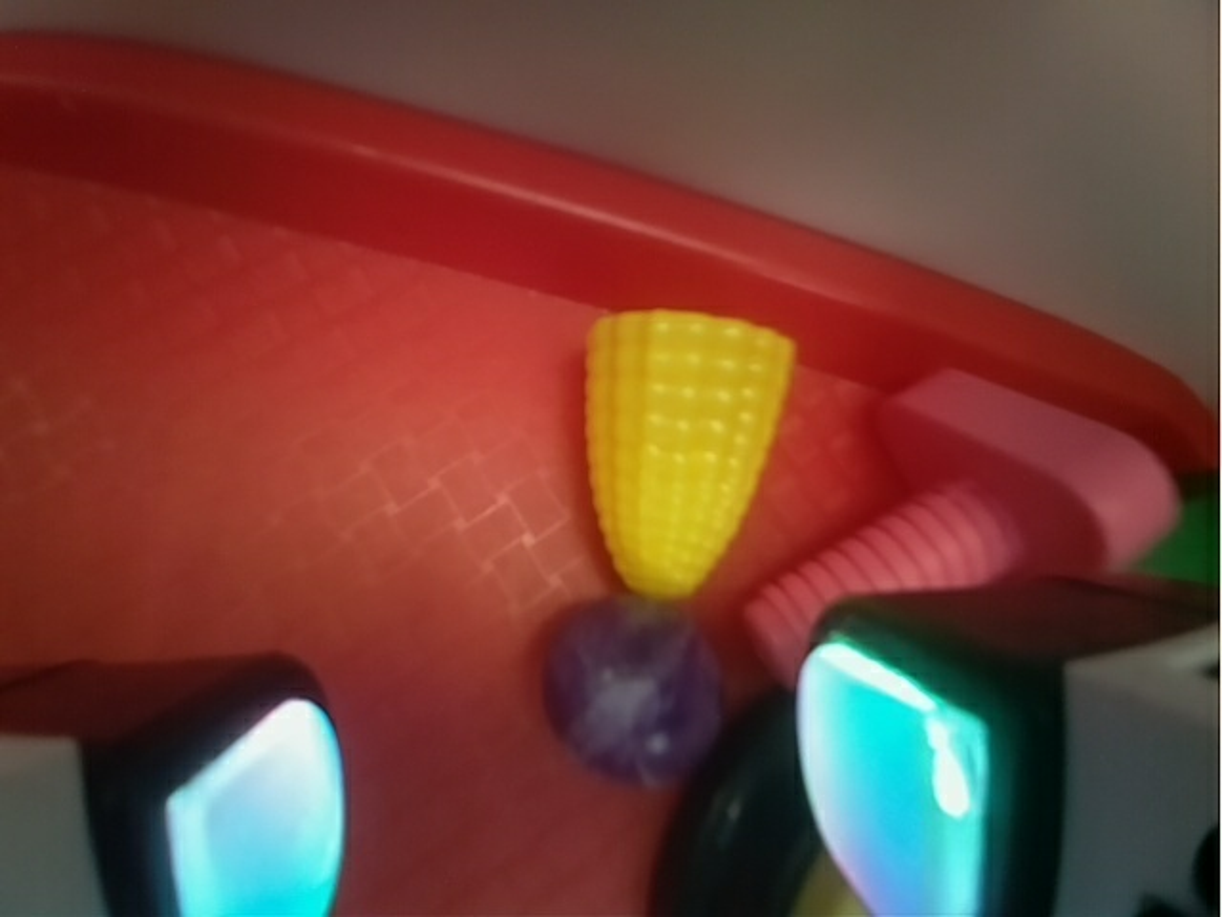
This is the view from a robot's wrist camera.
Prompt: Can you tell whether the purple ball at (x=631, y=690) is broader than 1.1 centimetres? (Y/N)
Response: Y

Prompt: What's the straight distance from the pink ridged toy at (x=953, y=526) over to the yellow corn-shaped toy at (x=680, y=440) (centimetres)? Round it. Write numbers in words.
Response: Five centimetres

